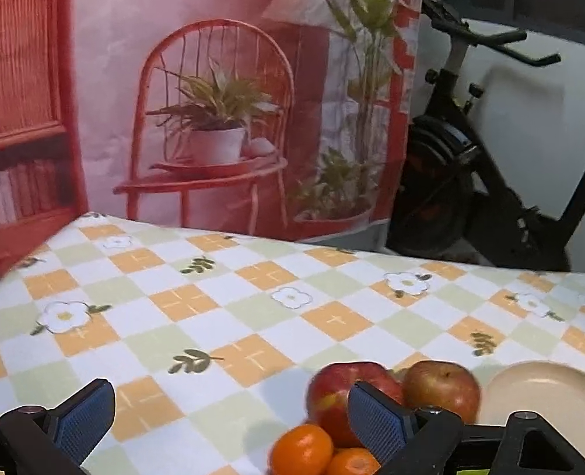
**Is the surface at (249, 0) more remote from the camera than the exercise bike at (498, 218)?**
no

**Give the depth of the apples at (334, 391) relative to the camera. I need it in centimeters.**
27.4

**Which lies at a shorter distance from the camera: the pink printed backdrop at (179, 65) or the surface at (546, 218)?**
pink printed backdrop at (179, 65)

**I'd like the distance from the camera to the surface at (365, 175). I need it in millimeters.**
1368

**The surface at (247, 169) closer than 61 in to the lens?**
yes

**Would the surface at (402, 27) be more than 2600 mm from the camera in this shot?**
no

